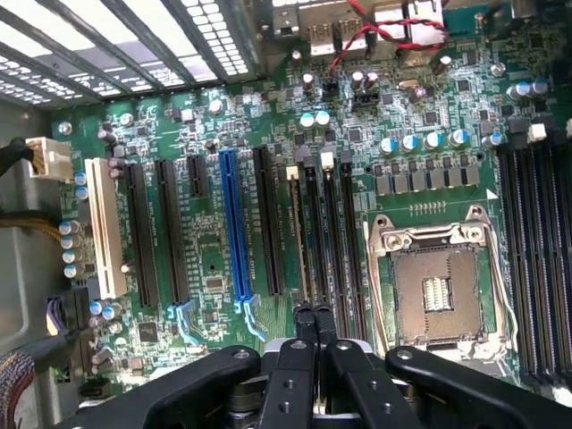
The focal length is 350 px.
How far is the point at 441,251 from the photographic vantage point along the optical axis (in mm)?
210

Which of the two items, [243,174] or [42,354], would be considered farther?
[243,174]

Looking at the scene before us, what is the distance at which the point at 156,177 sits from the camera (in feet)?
0.732

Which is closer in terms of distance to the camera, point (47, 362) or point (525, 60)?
point (47, 362)

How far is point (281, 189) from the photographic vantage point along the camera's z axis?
217mm

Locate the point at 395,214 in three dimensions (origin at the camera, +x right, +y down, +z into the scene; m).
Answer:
(0.067, -0.003, 0.213)

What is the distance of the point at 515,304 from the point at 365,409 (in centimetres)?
17.9

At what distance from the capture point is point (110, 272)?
212 mm

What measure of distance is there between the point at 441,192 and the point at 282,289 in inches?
4.40

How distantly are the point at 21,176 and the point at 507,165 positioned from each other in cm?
28.9

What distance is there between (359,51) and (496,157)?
102 millimetres

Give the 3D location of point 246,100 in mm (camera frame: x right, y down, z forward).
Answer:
(-24, -74, 219)

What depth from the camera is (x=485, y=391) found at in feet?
0.272

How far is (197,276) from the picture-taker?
0.223 metres

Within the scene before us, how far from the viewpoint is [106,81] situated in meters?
0.197

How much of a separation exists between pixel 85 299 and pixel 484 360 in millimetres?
248

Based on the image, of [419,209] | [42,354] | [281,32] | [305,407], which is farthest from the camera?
[419,209]

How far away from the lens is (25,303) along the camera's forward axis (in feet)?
0.663

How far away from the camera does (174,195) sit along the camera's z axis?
0.220m

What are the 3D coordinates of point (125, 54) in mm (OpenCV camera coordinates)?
(-78, -80, 171)

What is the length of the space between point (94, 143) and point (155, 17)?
113 mm

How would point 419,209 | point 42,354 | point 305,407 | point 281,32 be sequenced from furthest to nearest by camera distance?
1. point 419,209
2. point 281,32
3. point 42,354
4. point 305,407
